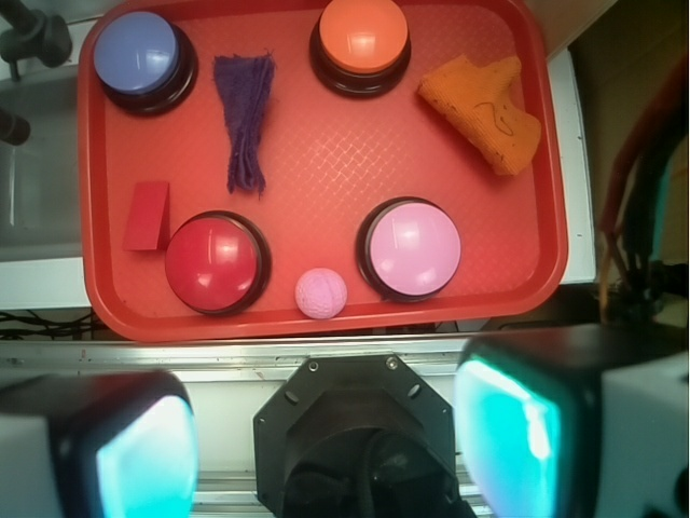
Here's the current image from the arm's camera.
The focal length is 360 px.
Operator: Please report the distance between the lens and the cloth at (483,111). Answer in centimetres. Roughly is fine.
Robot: About 27 cm from the camera.
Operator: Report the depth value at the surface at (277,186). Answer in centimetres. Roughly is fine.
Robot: Its depth is about 30 cm.
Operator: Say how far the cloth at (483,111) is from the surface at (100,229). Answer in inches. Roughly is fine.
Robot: Around 13 in, point to point.
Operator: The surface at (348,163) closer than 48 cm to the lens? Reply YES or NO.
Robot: YES
